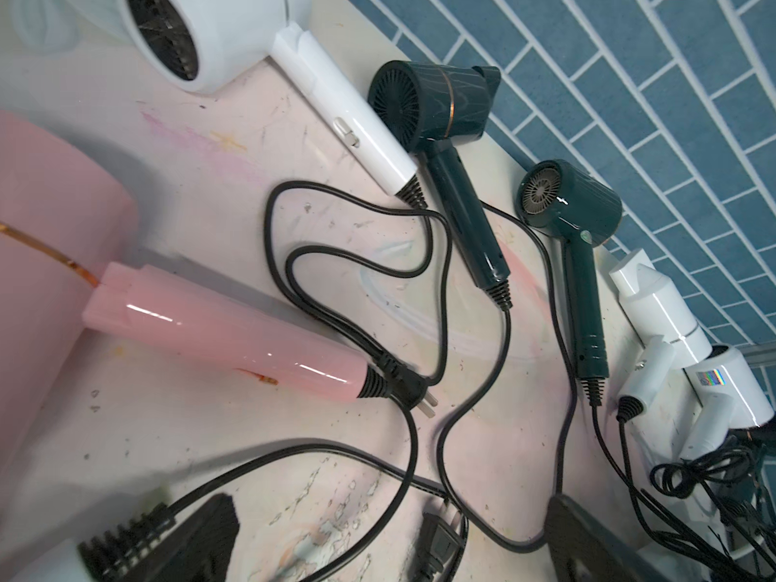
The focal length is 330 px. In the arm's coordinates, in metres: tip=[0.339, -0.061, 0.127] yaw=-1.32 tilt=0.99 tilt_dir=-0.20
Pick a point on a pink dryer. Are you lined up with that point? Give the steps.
Pink dryer: at (218, 331)
Going straight down, the gripper lands at: (280, 477)
Gap right in the image ≈ -0.046 m
Gap up in the image ≈ 0.061 m
Image right, in the arm's axes = (cos(yaw), sin(yaw)) = (cos(-1.32), sin(-1.32)) = (0.248, -0.969)
Image up, in the arm's axes = (-sin(yaw), cos(yaw)) = (0.969, 0.248)
Move = gap right * image right + gap up * image up = -0.046 * (0.248, -0.969) + 0.061 * (0.969, 0.248) = (0.048, 0.060) m
Goal = tip + move = (0.339, -0.061) + (0.048, 0.060) = (0.387, -0.001) m
Distance to move = sqrt(0.048^2 + 0.060^2) = 0.077 m
Lined up (within 0.02 m)? 0.077 >= 0.02, so no
